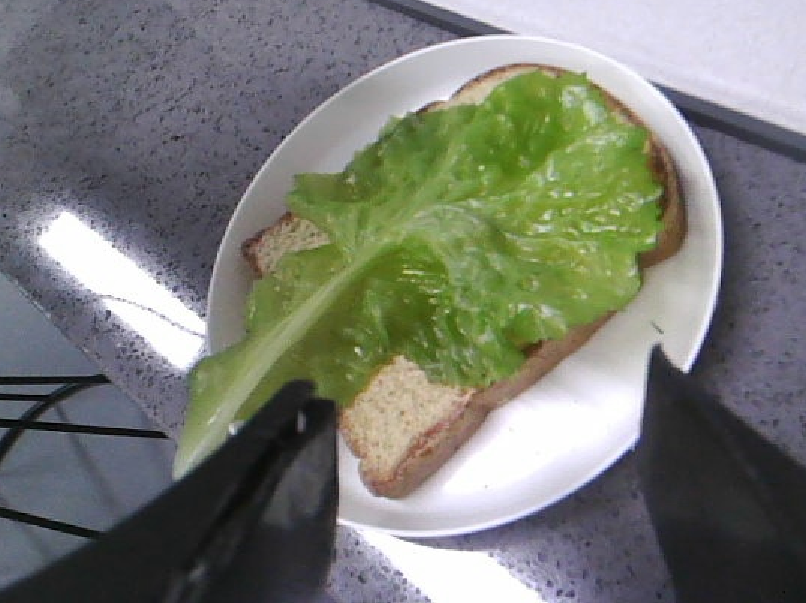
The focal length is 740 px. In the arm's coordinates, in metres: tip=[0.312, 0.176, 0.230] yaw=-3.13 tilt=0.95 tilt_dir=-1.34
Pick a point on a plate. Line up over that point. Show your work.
Plate: at (549, 442)
Where the gripper would land: (615, 545)
Offset right in the picture ≈ -0.016 m
Offset up in the picture ≈ 0.029 m
Picture right, in the arm's axes = (cos(yaw), sin(yaw)) = (cos(-3.13), sin(-3.13)) = (-1.000, -0.012)
Picture up, in the arm's axes = (-sin(yaw), cos(yaw)) = (0.012, -1.000)
Move = offset right × picture right + offset up × picture up = -0.016 × (-1.000, -0.012) + 0.029 × (0.012, -1.000) = (0.016, -0.029) m
Goal = tip + move = (0.312, 0.176) + (0.016, -0.029) = (0.328, 0.147) m
Distance to move = √(0.016² + (-0.029)²) = 0.033 m
Lined up already (within 0.02 m)? 0.033 ≥ 0.02, so no
